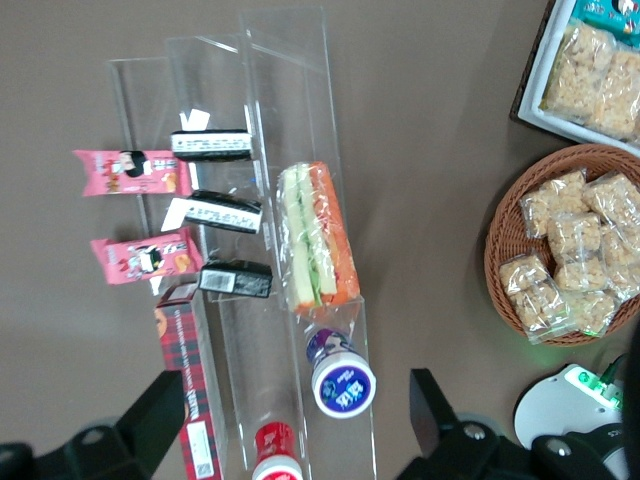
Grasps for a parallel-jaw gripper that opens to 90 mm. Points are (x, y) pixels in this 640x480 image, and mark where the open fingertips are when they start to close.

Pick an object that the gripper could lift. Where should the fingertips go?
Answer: [[218, 122], [221, 171]]

